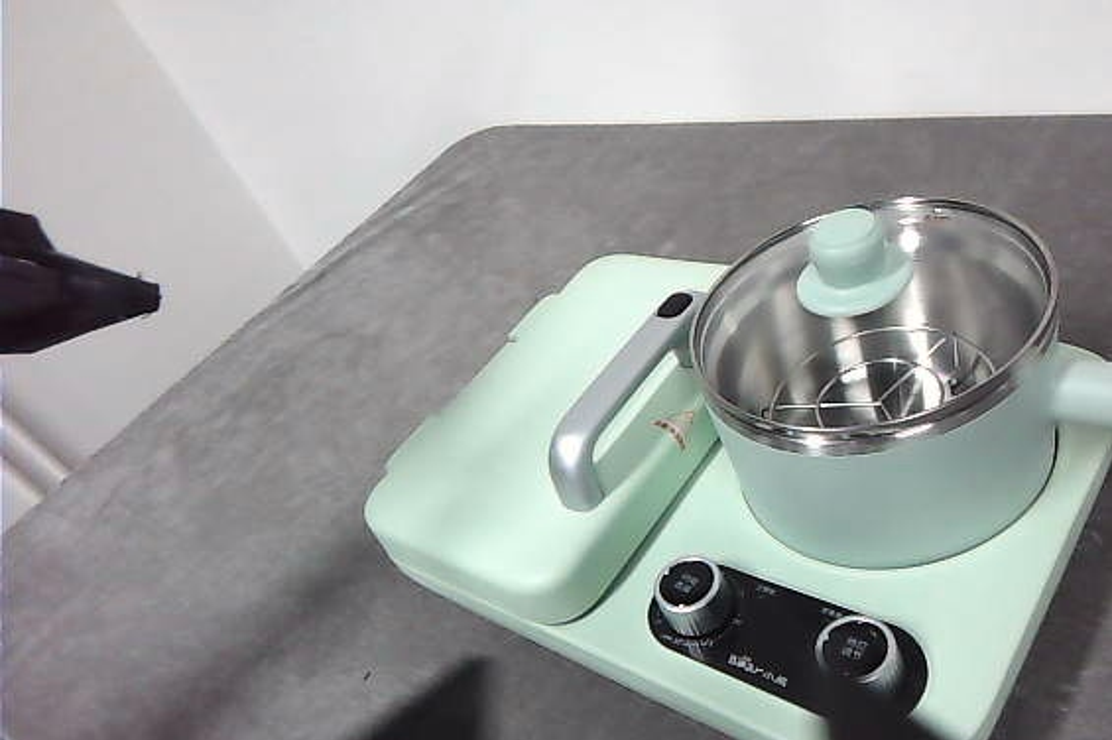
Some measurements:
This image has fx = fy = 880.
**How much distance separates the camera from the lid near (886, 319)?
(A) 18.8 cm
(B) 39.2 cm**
(B)

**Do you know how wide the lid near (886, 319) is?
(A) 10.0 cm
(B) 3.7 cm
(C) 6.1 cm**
(A)

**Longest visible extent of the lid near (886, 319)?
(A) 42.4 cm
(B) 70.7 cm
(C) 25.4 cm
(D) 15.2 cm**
(D)

